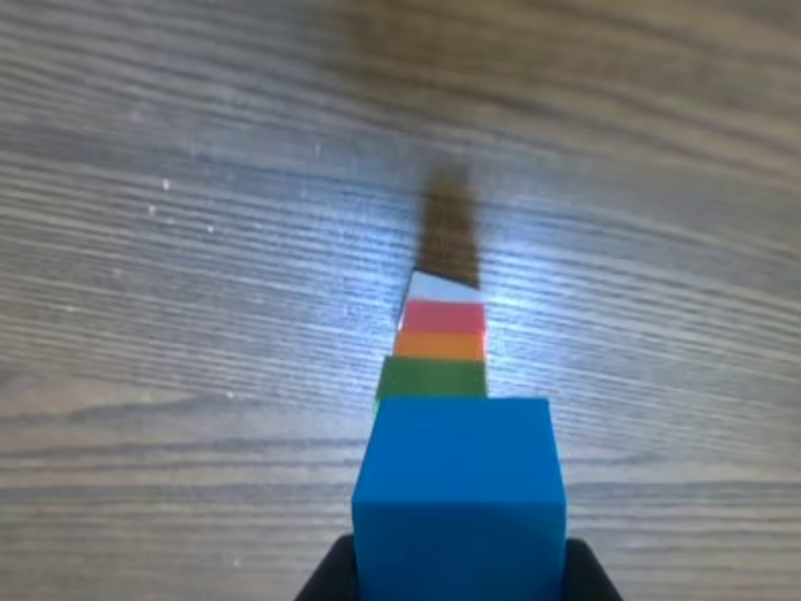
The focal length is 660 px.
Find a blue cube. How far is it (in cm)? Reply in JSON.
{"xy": [458, 498], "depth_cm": 8.0}
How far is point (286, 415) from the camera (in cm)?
26.4
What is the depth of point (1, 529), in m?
0.28
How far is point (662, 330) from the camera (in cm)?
25.3
